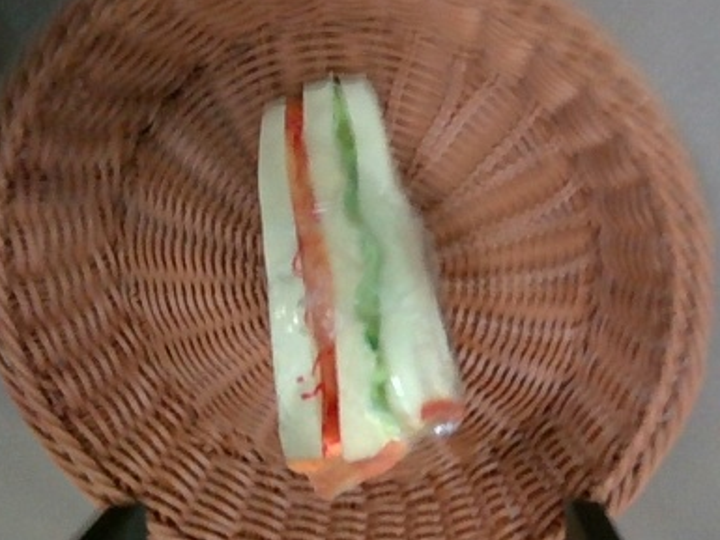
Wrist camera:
Distance of the round reddish-brown wicker basket at <98, 234> from the lens?
=> It's roughly 12.7 inches from the lens.
Is the spot at pixel <406, 103> at a shallower depth than the wrapped triangular sandwich at <350, 309>?
=> No
How far is the spot at pixel <446, 539> from me, looking through this camera?
=> I'd estimate 12.7 inches.
Which is nearer in depth, the spot at pixel <356, 126> or the spot at pixel <36, 256>?
=> That's the spot at pixel <356, 126>.
What's the depth to the spot at pixel <580, 49>?
=> Around 9.9 inches.
